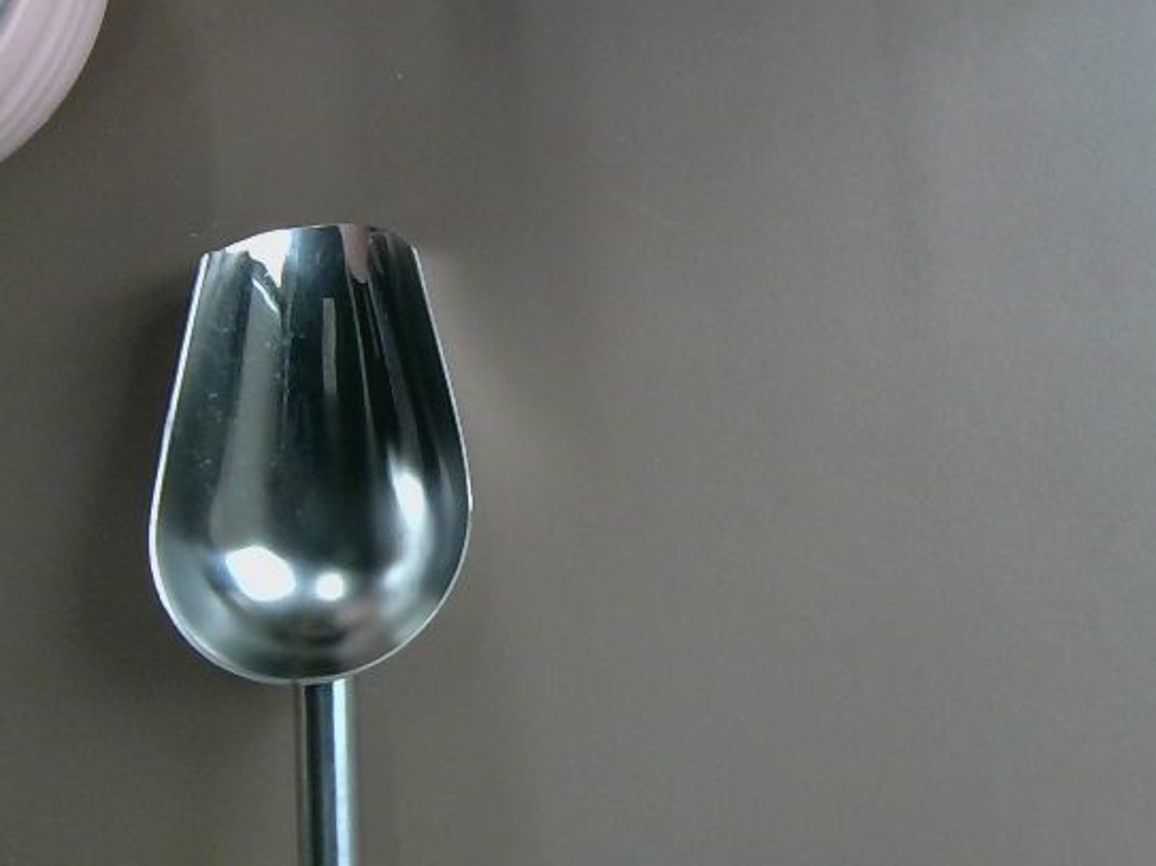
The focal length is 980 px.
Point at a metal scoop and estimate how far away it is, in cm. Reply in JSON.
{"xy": [309, 505], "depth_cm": 32.1}
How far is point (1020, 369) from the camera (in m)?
0.364
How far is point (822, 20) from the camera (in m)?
0.360
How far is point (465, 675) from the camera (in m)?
0.350
